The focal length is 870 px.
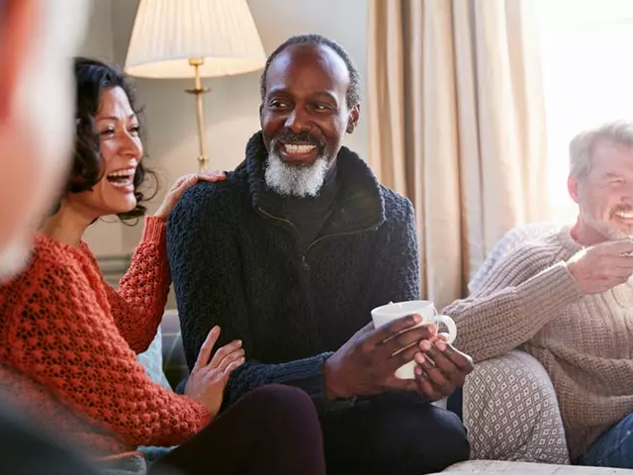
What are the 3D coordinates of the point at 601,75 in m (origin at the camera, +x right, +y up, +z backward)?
(0.89, 0.50, -2.69)

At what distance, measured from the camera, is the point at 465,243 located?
104 inches

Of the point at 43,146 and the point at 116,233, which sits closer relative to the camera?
the point at 43,146

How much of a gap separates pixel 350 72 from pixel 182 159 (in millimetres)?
1527

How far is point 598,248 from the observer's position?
179 centimetres

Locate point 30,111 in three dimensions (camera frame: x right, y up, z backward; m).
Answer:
(-0.07, 0.03, -0.22)

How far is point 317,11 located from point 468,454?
6.10ft

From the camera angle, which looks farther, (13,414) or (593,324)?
(593,324)

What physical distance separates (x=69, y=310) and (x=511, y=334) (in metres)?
0.98

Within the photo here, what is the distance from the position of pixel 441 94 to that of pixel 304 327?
124cm

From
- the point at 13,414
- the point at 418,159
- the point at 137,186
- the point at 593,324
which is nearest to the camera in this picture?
the point at 13,414

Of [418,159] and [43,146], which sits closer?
[43,146]

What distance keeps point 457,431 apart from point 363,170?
0.54m

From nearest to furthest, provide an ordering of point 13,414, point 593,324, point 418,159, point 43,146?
point 43,146
point 13,414
point 593,324
point 418,159

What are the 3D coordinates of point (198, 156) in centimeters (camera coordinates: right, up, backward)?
(-43, 29, -314)

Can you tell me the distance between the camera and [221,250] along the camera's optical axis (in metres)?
1.57

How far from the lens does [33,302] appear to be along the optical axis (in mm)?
1086

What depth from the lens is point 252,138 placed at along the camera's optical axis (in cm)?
177

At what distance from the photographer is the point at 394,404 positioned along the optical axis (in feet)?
5.09

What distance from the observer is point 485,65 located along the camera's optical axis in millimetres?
2575

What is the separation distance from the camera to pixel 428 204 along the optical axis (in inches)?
104

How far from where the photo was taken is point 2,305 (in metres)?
1.07

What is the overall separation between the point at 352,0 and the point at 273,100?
139 centimetres
